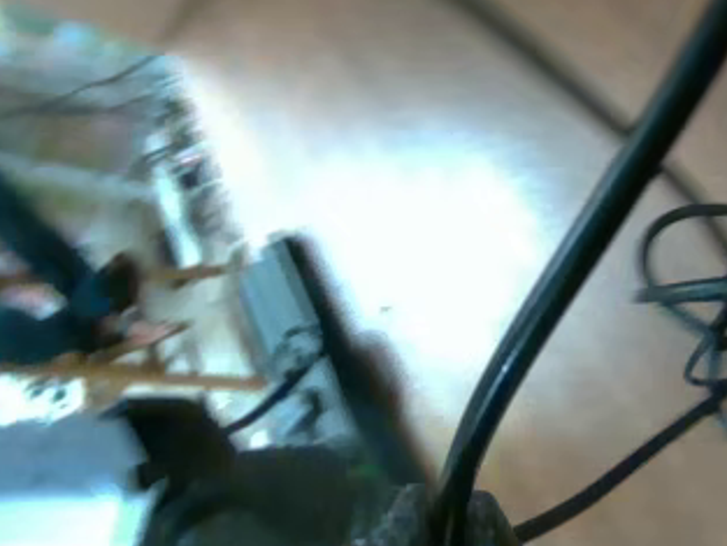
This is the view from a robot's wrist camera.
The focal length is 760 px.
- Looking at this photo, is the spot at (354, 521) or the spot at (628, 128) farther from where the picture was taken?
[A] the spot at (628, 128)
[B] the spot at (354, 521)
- [B] the spot at (354, 521)
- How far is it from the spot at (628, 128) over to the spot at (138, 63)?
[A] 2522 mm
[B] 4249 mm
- [A] 2522 mm
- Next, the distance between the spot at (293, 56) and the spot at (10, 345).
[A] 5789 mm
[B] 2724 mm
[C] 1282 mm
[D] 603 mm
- [C] 1282 mm
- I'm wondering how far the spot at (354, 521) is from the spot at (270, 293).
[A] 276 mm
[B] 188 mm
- [B] 188 mm
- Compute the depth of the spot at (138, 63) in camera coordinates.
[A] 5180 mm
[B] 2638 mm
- [B] 2638 mm
